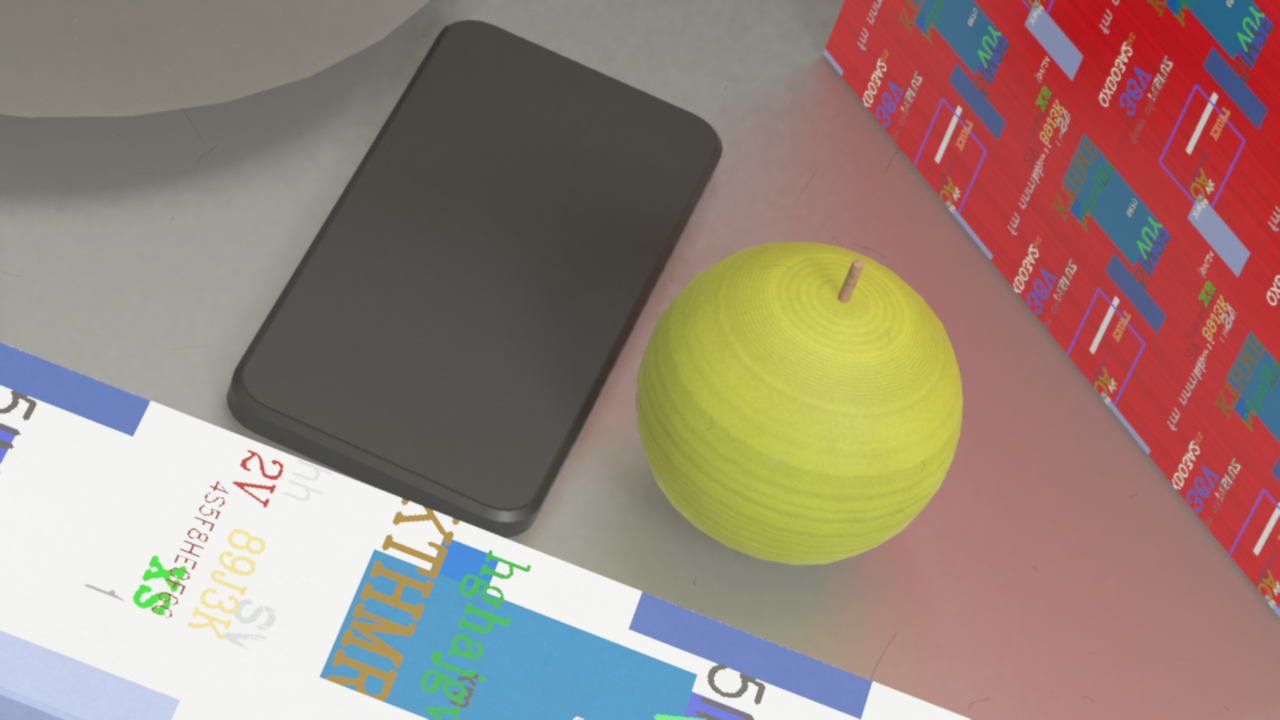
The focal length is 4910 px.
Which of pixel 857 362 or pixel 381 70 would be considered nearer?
pixel 857 362

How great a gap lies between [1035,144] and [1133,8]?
5.0 cm

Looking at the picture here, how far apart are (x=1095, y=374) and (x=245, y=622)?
36.5 centimetres

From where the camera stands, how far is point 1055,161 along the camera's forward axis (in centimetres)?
107.0

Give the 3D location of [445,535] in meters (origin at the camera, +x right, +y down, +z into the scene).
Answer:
(-0.031, 0.028, 0.774)

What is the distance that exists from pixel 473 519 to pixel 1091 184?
0.538 feet

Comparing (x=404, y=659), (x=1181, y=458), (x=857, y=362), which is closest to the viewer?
(x=404, y=659)

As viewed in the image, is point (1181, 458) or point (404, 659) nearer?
point (404, 659)

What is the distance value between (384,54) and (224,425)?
0.13 metres

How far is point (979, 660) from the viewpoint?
3.317ft

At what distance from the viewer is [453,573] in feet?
2.52

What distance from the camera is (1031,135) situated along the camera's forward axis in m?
1.07

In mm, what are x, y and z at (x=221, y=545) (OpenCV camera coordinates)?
(-65, 29, 760)

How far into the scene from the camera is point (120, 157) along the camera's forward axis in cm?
104.5

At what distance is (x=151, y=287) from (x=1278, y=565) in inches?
9.63

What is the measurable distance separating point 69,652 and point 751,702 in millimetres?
108

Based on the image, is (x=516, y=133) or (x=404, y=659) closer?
(x=404, y=659)

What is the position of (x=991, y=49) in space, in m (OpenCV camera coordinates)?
(0.077, -0.068, 1.080)

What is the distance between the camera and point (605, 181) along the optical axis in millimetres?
1069

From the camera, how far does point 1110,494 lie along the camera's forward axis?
105.6 centimetres

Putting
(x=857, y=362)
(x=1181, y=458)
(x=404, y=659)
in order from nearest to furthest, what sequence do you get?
1. (x=404, y=659)
2. (x=857, y=362)
3. (x=1181, y=458)

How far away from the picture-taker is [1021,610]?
1024 millimetres

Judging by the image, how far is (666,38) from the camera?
112.1cm
